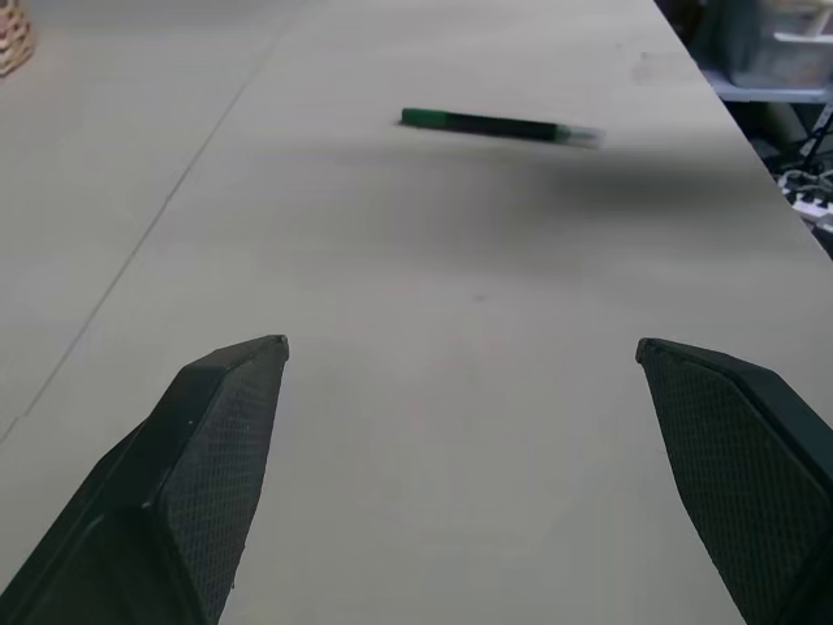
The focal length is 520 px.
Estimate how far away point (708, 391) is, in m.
0.078
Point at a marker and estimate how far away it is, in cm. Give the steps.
Pixel: (421, 117)
Opposite edges: (402, 115), (602, 139)
Apparent size = sqrt((602 - 402)^2 + (139 - 115)^2) = 201 px
Real size ≈ 13.8 cm
Depth = focal length * real size / apparent size = 520 * 13.8 / 201 = 35.7 cm
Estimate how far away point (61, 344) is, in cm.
24.0
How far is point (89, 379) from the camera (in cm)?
22.6
